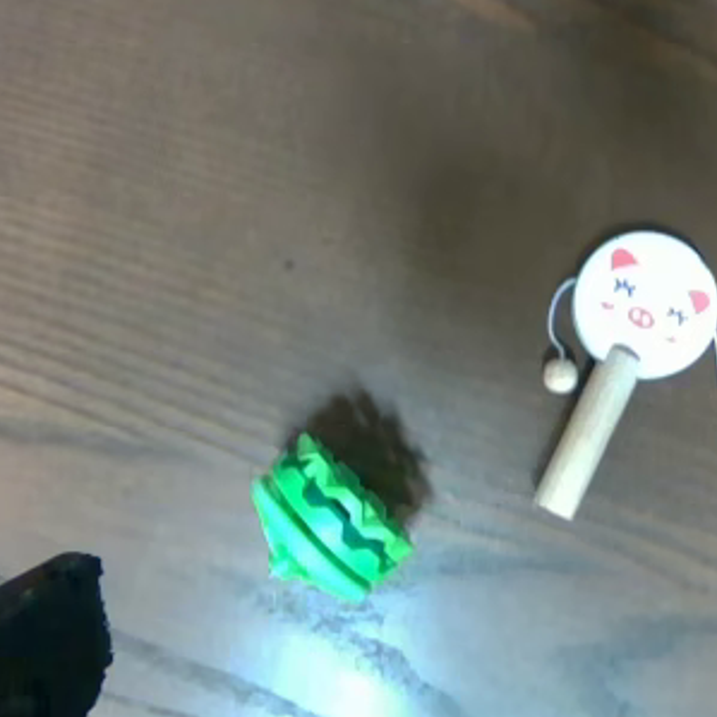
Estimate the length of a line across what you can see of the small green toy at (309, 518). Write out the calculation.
Actual size ≈ 4.6 cm
Edge pixels: (266, 475), (374, 584)
Size in pixels = √((374 − 266)² + (584 − 475)²) = 153 px
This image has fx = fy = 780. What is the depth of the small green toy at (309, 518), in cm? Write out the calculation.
Depth = focal length × actual size / size in pixels = 780 × 4.6 / 153 = 23.5 cm
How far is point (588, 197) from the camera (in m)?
0.281
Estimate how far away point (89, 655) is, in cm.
9.3
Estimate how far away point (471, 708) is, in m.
0.268
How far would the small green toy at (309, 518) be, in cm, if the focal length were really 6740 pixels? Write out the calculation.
Depth = focal length × actual size / size in pixels = 6740 × 4.6 / 153 = 202.6 cm
